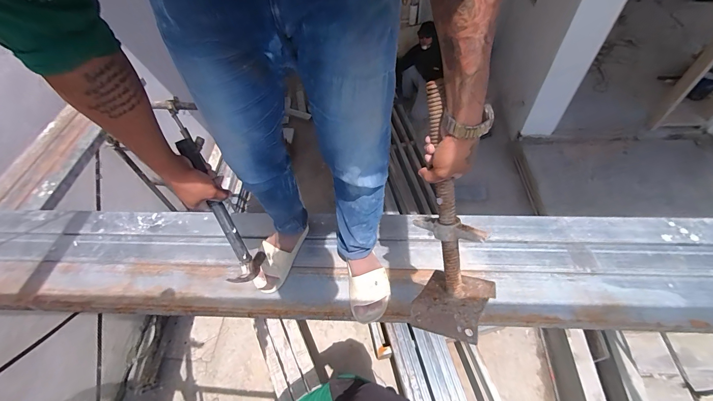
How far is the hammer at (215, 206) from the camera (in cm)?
67.8
